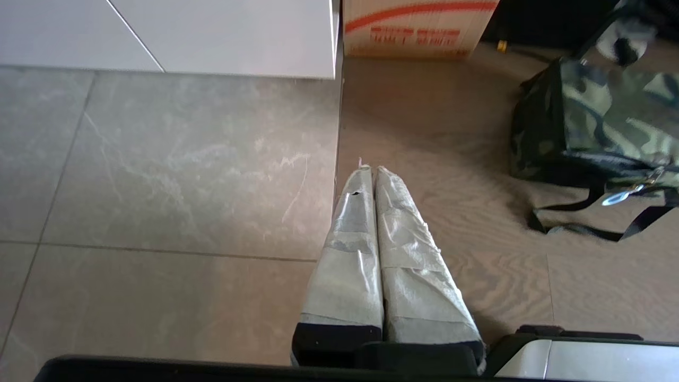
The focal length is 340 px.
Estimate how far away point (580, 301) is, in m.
0.673
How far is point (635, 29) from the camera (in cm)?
83.1
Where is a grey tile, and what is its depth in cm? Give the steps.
Location: (199, 175)
Edges: (72, 154), (333, 170)
Size in the image = sqrt((333 - 72)^2 + (170 - 154)^2) = 261 px
Actual size: about 60.8 cm
Depth = focal length * actual size / size in the image = 340 * 60.8 / 261 = 79.2 cm
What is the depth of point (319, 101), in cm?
81.0
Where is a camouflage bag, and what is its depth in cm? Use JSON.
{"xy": [595, 123], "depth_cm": 59.2}
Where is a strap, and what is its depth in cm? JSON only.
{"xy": [654, 213], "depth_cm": 64.9}
